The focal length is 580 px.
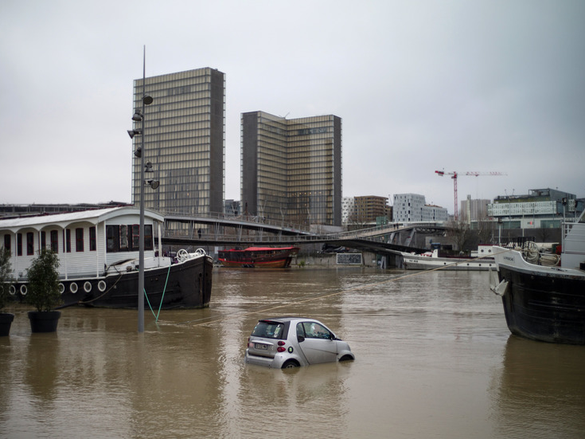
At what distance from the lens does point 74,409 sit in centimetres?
927

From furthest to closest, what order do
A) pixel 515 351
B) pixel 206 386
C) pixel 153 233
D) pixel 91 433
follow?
pixel 153 233 → pixel 515 351 → pixel 206 386 → pixel 91 433

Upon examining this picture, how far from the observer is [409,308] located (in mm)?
28769

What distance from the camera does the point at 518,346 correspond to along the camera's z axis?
1656cm

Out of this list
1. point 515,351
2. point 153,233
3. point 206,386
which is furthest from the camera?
point 153,233

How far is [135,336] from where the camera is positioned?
59.2 feet

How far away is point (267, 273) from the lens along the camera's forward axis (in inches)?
3022

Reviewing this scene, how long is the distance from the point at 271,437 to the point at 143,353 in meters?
7.91

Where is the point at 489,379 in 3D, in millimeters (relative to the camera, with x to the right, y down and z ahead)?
(4086, 3326, 12074)

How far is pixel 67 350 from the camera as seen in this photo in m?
15.3

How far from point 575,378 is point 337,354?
5.08 metres

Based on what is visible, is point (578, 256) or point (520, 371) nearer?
point (520, 371)

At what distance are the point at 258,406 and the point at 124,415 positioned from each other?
2.09 m

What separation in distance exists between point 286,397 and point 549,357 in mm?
8219

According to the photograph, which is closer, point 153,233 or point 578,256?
point 578,256

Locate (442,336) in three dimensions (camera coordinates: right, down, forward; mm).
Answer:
(4876, 3794, 18836)

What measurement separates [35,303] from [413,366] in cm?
1202

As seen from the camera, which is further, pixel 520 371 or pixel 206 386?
pixel 520 371

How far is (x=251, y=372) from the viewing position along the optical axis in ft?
40.2

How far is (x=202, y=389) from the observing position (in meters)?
10.8

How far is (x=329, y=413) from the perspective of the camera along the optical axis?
9.10m

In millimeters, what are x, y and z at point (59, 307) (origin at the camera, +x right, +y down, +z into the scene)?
(-9671, 3632, 24171)

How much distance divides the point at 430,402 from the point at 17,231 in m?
25.7
